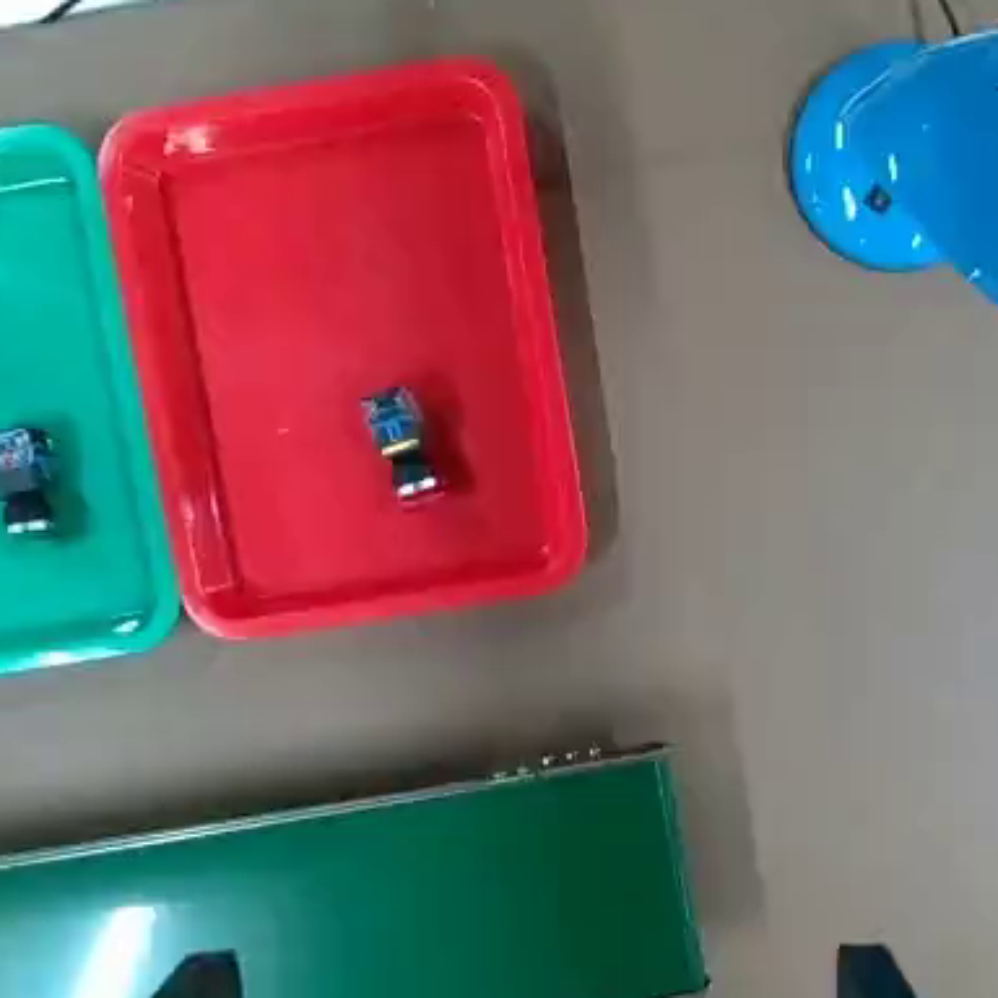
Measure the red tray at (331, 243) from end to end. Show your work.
True size: about 32.7 cm
Edge pixels: (304, 87), (388, 613)
Size in pixels = sqrt((388 - 304)^2 + (613 - 87)^2) = 533 px
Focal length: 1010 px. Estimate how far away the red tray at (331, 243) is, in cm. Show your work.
Depth = focal length * true size / size in pixels = 1010 * 32.7 / 533 = 62.0 cm
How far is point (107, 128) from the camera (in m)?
0.643
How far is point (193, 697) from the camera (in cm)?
67.7
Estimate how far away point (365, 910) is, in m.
0.618
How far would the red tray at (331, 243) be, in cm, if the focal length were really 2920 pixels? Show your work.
Depth = focal length * true size / size in pixels = 2920 * 32.7 / 533 = 179.1 cm
